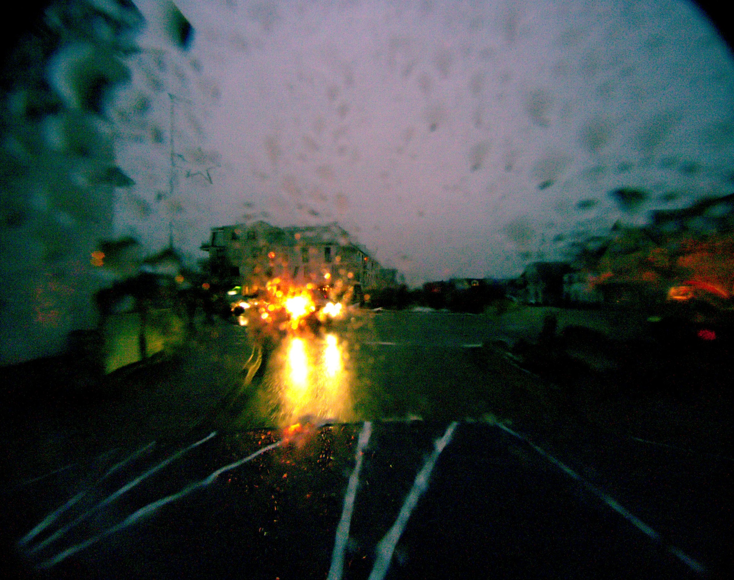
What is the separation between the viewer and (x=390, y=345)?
305 inches

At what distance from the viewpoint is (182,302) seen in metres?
10.1

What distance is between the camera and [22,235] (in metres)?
4.32

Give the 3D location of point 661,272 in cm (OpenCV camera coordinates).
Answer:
(3249, -232, 2855)

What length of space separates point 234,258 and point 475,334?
45.1 m

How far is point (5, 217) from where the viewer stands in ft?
13.5

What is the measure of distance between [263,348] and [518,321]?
11.5 m

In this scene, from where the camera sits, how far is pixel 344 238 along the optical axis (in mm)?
41497

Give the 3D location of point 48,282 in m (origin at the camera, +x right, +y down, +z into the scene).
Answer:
(-5.82, -0.19, 4.70)

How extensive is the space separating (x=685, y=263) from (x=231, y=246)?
59200 millimetres

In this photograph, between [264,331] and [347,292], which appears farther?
[347,292]

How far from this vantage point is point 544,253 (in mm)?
29091

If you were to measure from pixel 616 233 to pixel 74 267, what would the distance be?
50707mm

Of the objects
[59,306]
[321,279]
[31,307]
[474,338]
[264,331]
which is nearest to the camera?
[31,307]

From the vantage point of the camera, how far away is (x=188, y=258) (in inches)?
1589

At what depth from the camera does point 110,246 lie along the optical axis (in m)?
5.60

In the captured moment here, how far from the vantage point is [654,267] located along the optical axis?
29983mm

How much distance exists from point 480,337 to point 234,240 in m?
46.2

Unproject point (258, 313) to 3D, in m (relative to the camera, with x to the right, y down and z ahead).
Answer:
(-8.28, 1.55, 19.51)

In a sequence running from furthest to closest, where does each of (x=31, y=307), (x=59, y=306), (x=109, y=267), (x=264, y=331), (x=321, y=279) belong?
(x=321, y=279) > (x=264, y=331) > (x=109, y=267) > (x=59, y=306) > (x=31, y=307)

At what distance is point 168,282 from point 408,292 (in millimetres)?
15611

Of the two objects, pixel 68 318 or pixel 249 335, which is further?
pixel 249 335

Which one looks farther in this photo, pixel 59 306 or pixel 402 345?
pixel 402 345
